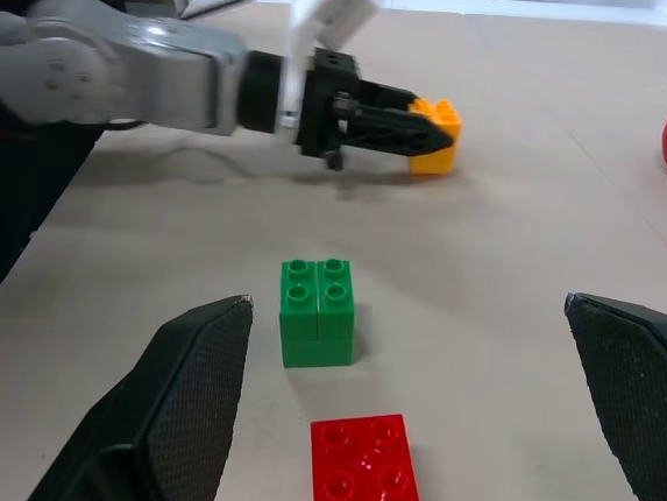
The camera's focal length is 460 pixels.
The green cube located at (x=311, y=311) measures 3.2 cm across.
Taking depth into account, the red cube located at (x=362, y=473) and the green cube located at (x=311, y=311) are 7.0 cm apart.
End to end, the green cube located at (x=311, y=311) spans about 5.0 cm.
The distance from the camera to the green cube located at (x=311, y=311) is 19.8 cm.
